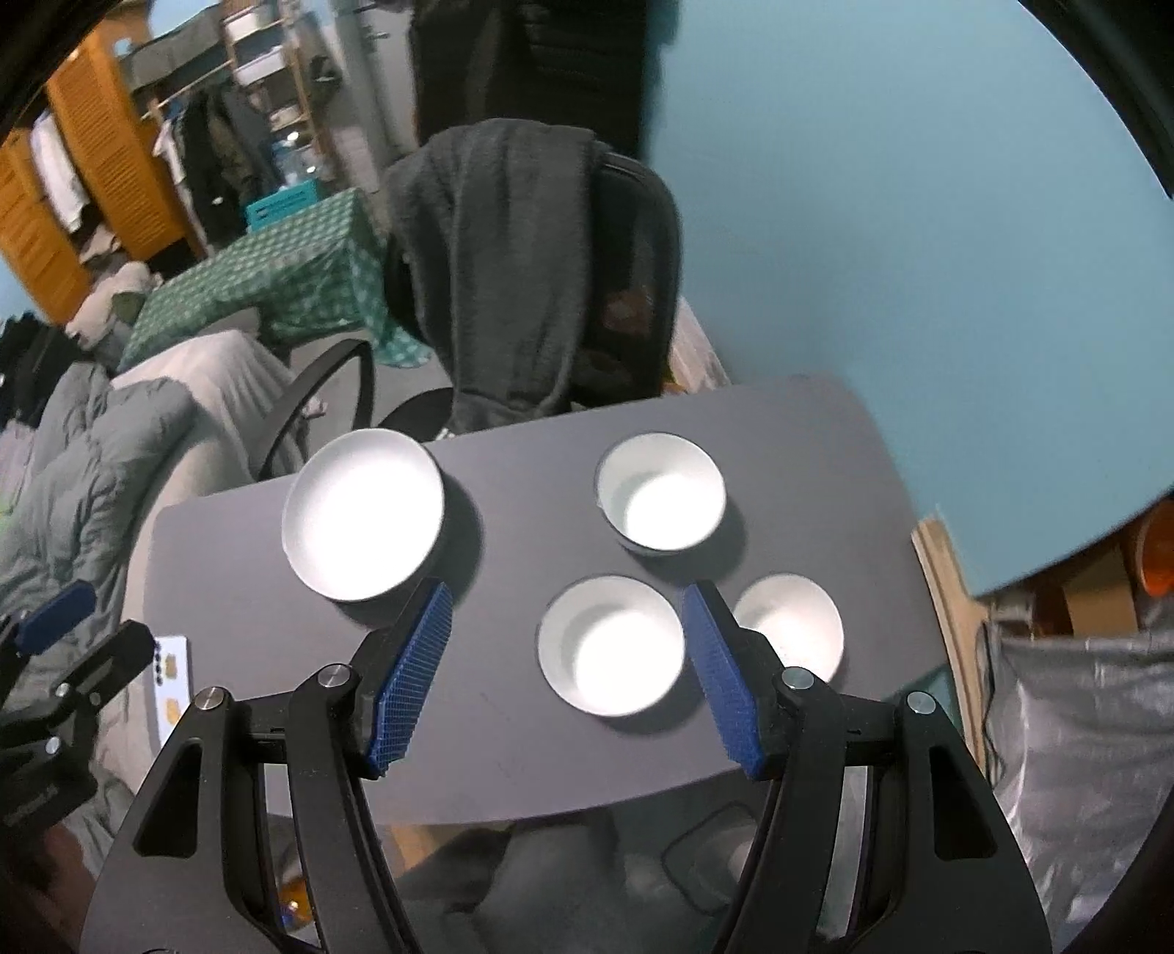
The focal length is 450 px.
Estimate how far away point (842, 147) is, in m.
0.33
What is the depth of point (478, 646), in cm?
35.5
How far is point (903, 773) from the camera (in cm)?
4.9
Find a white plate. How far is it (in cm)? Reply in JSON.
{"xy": [365, 508], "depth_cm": 39.3}
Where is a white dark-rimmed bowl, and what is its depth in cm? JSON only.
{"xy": [658, 488], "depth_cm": 40.8}
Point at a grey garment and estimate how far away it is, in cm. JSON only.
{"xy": [491, 207], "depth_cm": 43.9}
